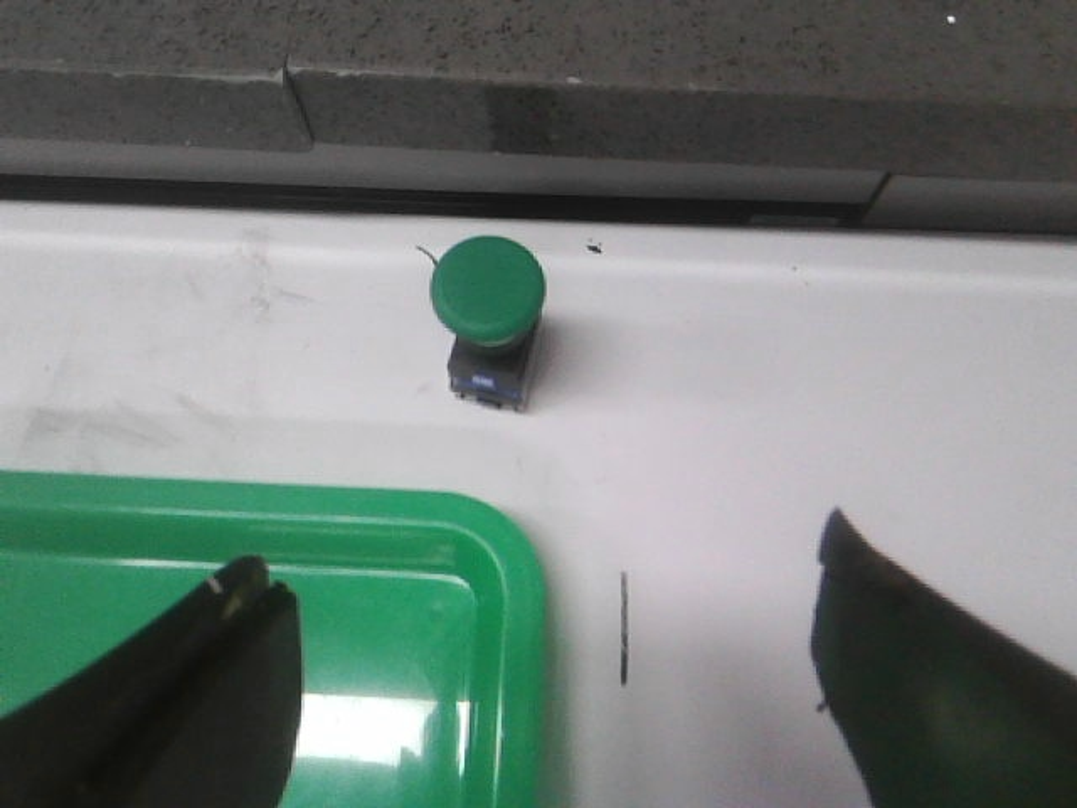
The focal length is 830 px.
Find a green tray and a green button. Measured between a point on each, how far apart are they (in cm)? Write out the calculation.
Green tray: at (416, 588), depth ~ 30.3 cm
Green button: at (488, 287), depth ~ 26.9 cm
Gap in the image plane ~ 11.0 cm
Depth gap = 30.3 - 26.9 = 3.4 cm
Distance = sqrt(gap in the image plane**2 + depth gap**2) = sqrt(11.0**2 + 3.4**2) = 11.5 cm
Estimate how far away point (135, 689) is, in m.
0.08
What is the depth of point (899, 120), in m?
0.28
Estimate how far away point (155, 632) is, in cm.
9.0
